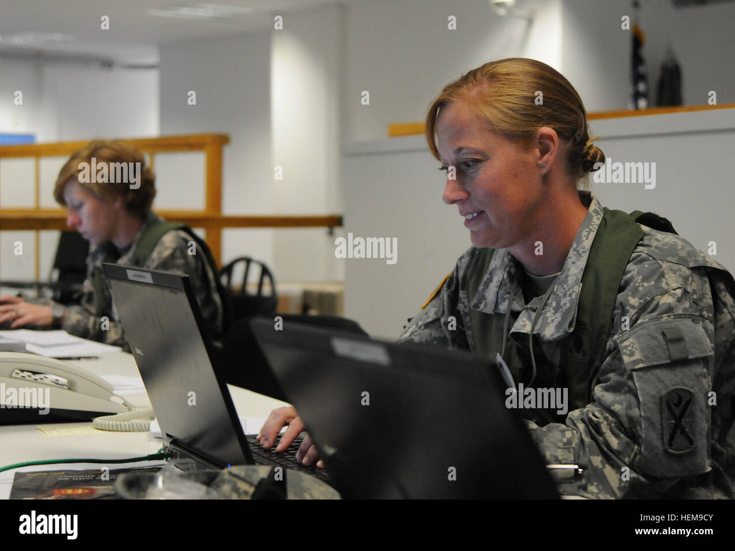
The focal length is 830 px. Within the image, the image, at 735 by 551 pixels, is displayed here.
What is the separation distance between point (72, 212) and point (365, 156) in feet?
4.06

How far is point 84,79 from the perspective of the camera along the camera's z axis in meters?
10.9

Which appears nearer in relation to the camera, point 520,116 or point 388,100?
point 520,116

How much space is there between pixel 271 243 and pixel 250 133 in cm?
119

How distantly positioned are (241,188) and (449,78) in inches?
117

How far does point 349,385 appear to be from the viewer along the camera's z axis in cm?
70

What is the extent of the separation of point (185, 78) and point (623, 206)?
765cm

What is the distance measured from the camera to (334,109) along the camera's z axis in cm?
731

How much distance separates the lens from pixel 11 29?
8923mm

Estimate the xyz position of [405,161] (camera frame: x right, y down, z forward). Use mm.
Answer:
(147, -447, 3252)

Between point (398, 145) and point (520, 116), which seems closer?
point (520, 116)

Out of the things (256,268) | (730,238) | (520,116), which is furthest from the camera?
(256,268)

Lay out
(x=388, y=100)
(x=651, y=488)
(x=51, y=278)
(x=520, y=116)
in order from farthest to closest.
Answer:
(x=388, y=100) > (x=51, y=278) > (x=520, y=116) > (x=651, y=488)

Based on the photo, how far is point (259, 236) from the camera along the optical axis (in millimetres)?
8615

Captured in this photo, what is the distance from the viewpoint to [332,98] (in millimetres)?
7324

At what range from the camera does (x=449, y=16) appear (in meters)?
6.47

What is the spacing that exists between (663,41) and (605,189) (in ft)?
17.2

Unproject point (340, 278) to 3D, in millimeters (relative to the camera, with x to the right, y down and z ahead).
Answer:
(-241, 26, 7503)

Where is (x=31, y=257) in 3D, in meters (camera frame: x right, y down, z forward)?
(-2.71, -0.14, 6.69)

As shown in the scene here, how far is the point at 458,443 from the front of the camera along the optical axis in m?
0.64

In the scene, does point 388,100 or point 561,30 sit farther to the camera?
point 388,100

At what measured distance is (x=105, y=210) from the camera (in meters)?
2.64

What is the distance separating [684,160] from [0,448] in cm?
182
